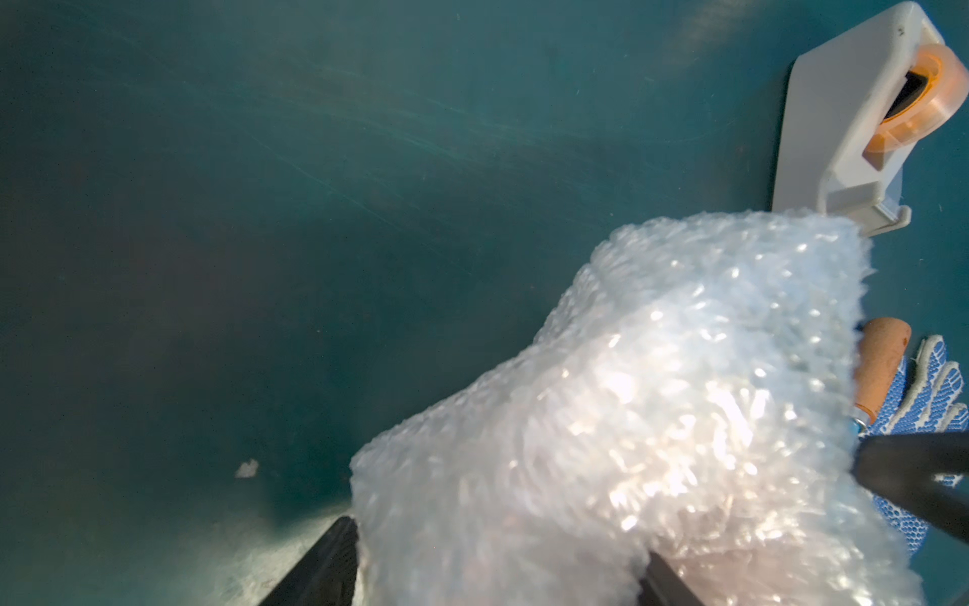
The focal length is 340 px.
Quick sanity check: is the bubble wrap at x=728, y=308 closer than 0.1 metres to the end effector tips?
Yes
